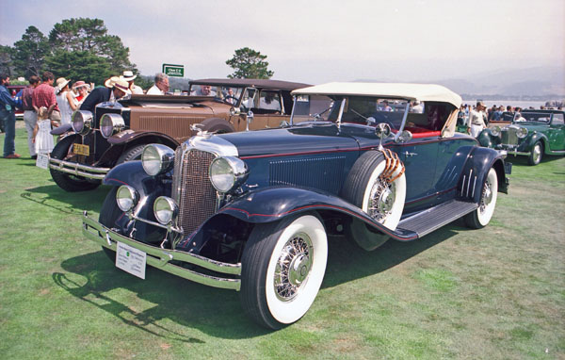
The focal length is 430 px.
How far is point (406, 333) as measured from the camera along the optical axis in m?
2.97

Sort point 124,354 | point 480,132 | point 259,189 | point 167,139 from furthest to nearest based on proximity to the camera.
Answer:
1. point 480,132
2. point 167,139
3. point 259,189
4. point 124,354

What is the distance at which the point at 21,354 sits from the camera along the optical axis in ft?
8.29

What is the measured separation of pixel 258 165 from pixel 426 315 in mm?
1733

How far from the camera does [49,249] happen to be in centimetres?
428

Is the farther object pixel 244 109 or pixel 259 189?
pixel 244 109

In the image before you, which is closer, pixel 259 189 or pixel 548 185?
pixel 259 189

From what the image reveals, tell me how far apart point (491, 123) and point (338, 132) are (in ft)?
42.5

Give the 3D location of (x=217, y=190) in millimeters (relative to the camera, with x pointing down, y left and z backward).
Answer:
(80, 475, -3148)

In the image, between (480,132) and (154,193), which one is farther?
(480,132)

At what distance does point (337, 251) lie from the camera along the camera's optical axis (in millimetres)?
4613

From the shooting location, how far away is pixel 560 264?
439cm

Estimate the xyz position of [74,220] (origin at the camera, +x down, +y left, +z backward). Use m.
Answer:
(0.49, 2.57, -5.29)

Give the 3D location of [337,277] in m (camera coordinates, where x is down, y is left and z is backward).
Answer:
(0.89, -0.50, -3.91)

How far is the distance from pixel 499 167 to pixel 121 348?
17.3 feet

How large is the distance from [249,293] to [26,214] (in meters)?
4.03

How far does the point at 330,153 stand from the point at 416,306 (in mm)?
1504

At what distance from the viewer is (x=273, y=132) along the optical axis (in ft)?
13.4

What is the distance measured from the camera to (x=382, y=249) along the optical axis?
4.73 meters

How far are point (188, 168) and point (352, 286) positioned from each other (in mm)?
1736

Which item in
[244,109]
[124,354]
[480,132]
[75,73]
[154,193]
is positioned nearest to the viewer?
[124,354]

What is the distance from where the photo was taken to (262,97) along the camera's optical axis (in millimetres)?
8711

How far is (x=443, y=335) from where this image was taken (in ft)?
9.71
